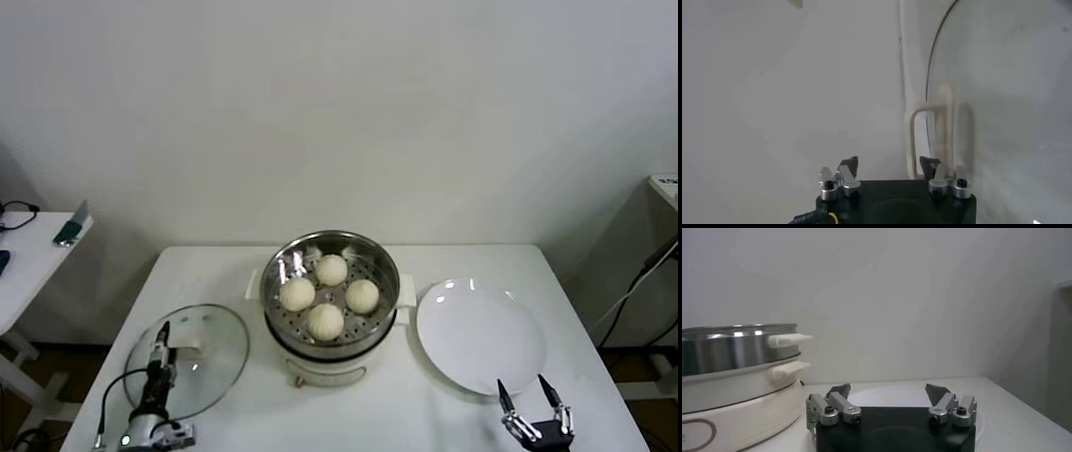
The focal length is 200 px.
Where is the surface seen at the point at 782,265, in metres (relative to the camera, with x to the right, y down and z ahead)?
(-0.350, -0.274, 0.714)

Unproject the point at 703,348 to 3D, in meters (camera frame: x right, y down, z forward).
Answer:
(-0.274, 0.011, 0.308)

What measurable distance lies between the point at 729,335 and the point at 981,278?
683 mm

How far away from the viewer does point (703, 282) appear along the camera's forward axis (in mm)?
763

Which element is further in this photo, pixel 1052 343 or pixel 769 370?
pixel 1052 343

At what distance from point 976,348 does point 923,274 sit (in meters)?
0.303

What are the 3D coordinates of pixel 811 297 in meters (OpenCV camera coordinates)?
(-0.243, -0.157, 0.713)

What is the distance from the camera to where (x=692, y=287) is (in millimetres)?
772

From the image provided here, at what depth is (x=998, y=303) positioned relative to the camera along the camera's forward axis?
0.642 meters

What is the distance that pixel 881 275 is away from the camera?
0.674 meters

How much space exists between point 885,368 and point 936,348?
0.627ft

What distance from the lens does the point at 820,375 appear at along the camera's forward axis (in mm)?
738

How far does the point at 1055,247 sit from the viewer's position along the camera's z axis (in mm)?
605

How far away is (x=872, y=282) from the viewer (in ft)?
2.231

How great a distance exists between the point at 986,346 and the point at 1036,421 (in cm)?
32.7

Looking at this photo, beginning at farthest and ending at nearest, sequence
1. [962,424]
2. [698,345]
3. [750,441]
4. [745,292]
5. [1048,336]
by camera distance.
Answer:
[745,292]
[1048,336]
[750,441]
[698,345]
[962,424]

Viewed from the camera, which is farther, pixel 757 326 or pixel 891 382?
pixel 891 382

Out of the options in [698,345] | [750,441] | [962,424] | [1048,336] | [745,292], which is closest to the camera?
[962,424]

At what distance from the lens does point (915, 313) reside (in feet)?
2.216

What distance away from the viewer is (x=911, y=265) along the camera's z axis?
2.159 feet

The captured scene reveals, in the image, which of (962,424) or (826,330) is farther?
(826,330)

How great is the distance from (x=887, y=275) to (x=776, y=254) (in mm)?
408

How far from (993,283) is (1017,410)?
1.330 ft
